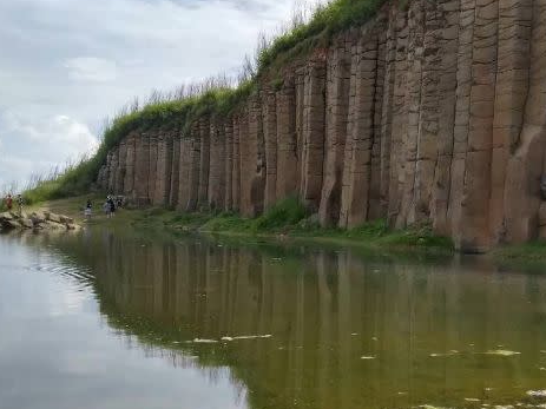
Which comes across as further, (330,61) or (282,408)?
(330,61)

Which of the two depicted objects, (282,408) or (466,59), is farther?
(466,59)

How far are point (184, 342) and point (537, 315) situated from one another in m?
4.25

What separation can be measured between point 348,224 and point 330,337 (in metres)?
20.6

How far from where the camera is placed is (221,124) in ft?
147

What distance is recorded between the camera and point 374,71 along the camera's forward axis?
2882 cm

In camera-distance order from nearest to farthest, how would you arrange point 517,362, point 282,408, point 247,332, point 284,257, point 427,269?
point 282,408
point 517,362
point 247,332
point 427,269
point 284,257

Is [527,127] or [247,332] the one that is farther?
[527,127]

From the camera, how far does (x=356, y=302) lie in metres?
9.97

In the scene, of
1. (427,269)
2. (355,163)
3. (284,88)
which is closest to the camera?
(427,269)

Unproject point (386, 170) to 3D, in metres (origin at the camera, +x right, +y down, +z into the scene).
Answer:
(3.93, -1.19, 27.32)

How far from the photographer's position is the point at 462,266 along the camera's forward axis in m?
15.7

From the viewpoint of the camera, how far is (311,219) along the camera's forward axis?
101 ft

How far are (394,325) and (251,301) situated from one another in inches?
93.5

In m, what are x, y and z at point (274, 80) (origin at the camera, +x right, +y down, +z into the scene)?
(0.07, -5.78, 37.23)

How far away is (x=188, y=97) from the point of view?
54124 mm

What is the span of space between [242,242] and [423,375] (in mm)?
20458

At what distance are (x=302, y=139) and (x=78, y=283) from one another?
23458 mm

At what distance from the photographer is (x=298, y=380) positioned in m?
5.75

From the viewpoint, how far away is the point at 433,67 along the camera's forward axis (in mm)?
24104

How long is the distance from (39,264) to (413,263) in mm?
7408

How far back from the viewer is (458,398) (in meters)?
5.26

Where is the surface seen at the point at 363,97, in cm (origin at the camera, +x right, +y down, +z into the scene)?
(332, -392, 2881)
